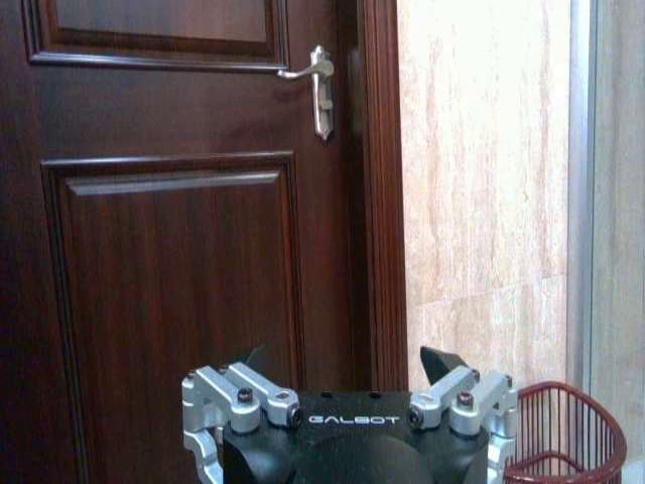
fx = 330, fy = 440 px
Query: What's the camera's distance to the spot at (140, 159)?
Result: 628 millimeters
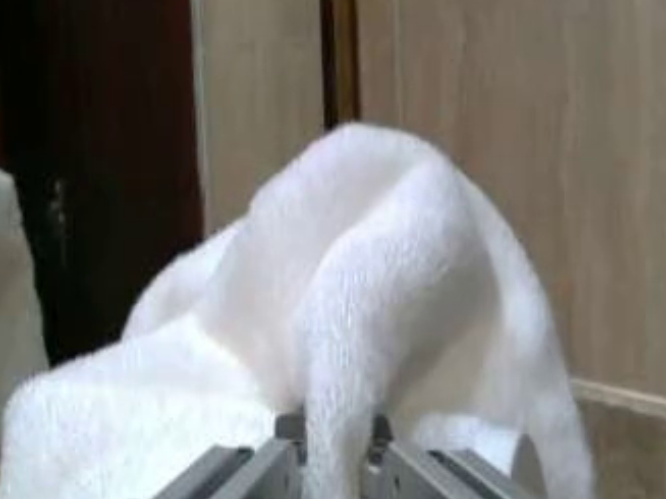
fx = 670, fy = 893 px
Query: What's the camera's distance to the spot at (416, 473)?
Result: 160 millimeters
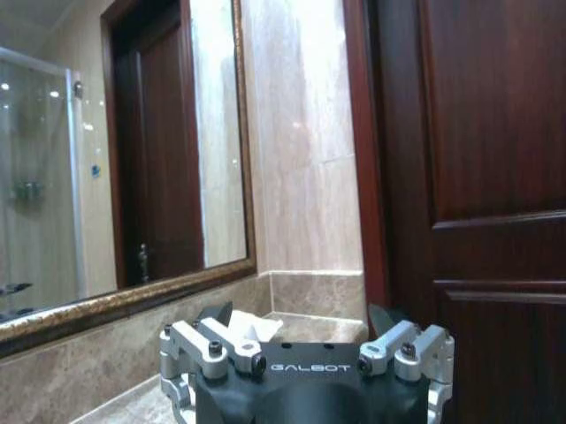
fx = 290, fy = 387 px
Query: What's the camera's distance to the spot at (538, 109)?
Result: 771 millimeters
